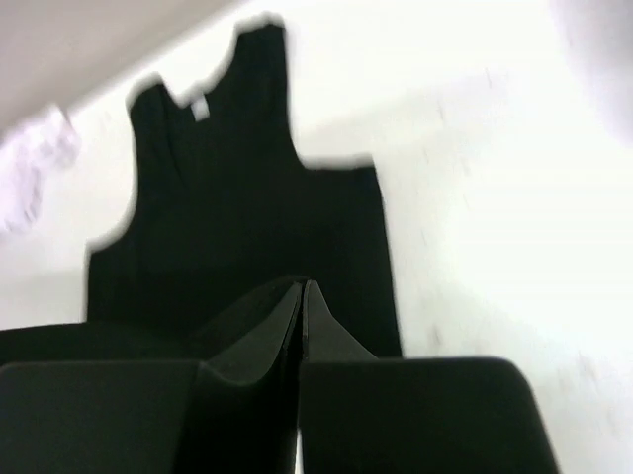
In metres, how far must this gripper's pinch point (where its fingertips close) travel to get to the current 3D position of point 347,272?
0.20

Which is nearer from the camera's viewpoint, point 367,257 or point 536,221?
point 536,221

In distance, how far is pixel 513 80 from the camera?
309 mm

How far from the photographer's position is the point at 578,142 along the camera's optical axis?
28.0 cm

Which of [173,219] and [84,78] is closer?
[173,219]

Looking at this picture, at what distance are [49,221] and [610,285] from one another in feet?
2.32

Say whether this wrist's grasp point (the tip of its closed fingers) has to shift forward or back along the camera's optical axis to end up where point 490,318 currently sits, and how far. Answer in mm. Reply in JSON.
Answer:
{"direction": "forward", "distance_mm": 137}

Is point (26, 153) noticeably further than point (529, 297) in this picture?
Yes

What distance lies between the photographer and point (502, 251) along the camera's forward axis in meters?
0.29

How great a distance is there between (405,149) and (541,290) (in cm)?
15.8

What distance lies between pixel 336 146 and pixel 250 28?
210 millimetres

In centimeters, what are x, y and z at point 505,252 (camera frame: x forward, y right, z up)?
(28.9, 14.0, -0.9)

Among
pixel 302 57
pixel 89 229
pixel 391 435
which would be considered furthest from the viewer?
pixel 89 229

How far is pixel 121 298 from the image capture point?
482 mm

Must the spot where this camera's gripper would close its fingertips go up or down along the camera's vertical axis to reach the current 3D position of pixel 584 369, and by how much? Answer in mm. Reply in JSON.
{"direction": "down", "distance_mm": 66}

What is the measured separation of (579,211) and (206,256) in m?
0.35

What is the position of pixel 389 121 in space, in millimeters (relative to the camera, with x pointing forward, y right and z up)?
(355, 65, 108)

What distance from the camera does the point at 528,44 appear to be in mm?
308

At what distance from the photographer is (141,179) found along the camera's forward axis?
1.666 ft

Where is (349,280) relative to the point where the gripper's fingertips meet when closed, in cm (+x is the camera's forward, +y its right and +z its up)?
(19.3, 3.2, -1.6)

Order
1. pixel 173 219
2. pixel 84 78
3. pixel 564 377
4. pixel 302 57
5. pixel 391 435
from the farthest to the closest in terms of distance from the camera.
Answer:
1. pixel 84 78
2. pixel 173 219
3. pixel 302 57
4. pixel 564 377
5. pixel 391 435

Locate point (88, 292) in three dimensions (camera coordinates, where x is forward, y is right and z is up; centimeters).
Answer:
(51.8, -30.9, -7.0)

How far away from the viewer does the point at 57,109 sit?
618mm

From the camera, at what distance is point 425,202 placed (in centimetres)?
32.5

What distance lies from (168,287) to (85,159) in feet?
0.95

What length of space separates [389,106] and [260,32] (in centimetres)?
20.1

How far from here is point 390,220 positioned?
0.34 m
